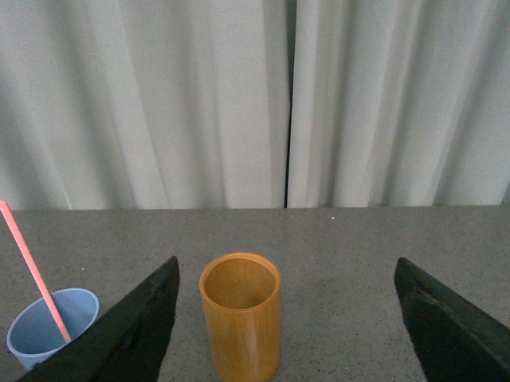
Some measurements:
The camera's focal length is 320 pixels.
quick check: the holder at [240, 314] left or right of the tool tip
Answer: With respect to the fingers, the holder at [240, 314] is located on the left.
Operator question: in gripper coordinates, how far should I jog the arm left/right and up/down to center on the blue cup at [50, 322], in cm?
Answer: The sideways and vertical offset from the gripper's axis to the blue cup at [50, 322] is 23.1 cm to the left and 22.1 cm down.
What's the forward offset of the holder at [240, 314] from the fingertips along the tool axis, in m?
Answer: Moving straight along its axis, the tool tip reaches the level of the holder at [240, 314] after 0.117 m.
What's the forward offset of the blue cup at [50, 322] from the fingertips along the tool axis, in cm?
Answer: For the fingertips to be even with the blue cup at [50, 322], the arm must advance 14.9 cm.
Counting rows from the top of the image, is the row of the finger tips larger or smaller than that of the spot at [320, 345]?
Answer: The row number is smaller for the finger tips.
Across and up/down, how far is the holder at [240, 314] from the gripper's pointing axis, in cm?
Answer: The sideways and vertical offset from the gripper's axis to the holder at [240, 314] is 2.2 cm to the left and 16.6 cm down.
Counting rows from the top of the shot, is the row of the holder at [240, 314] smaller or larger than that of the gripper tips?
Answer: The row number is larger for the holder at [240, 314].
